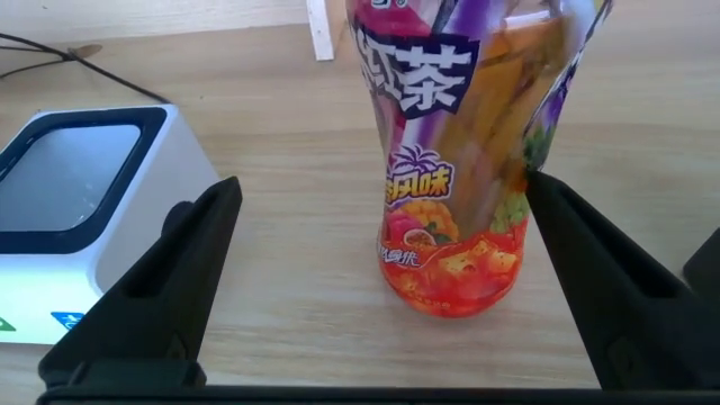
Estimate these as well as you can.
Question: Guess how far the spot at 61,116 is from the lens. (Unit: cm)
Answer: 20.3 centimetres

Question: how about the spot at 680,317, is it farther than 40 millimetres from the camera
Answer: Yes

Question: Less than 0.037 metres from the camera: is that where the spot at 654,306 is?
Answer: No

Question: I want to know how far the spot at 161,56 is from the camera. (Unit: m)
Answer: 0.375 metres

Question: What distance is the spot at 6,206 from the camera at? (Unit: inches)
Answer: 6.7 inches

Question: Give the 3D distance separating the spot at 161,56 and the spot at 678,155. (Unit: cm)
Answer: 43.7 centimetres

